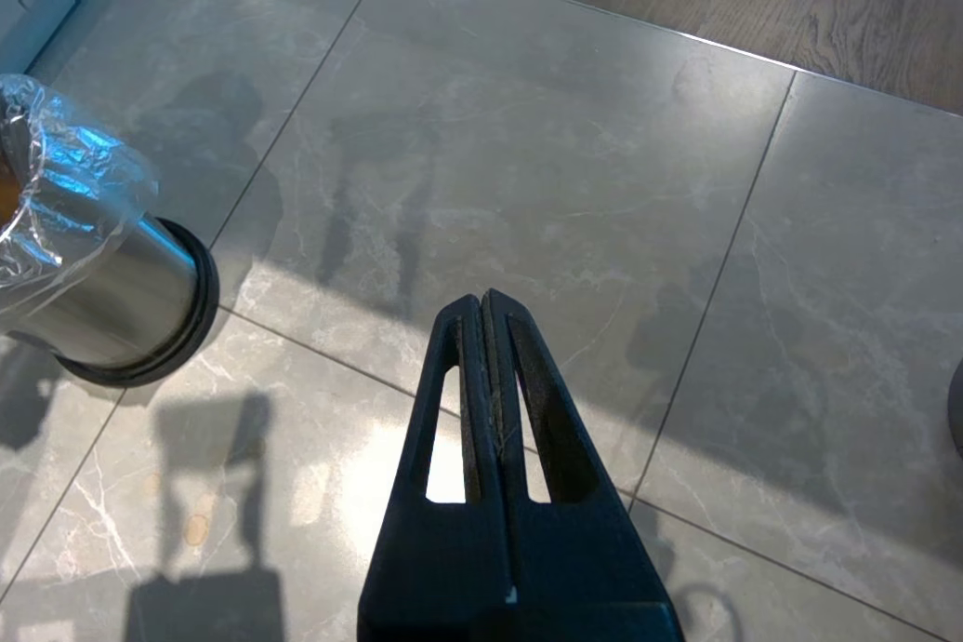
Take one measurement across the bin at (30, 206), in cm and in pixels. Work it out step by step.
Real size ≈ 21.0 cm
Edges: (8, 335), (51, 90)
Size in pixels = √((51 − 8)² + (335 − 90)²) = 249 px
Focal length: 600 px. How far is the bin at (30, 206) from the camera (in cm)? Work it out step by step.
Depth = focal length × real size / size in pixels = 600 × 21.0 / 249 = 50.6 cm
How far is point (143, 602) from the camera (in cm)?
65.7
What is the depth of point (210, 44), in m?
0.846
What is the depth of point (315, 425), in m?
0.692
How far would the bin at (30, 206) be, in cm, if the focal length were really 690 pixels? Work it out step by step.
Depth = focal length × real size / size in pixels = 690 × 21.0 / 249 = 58.2 cm
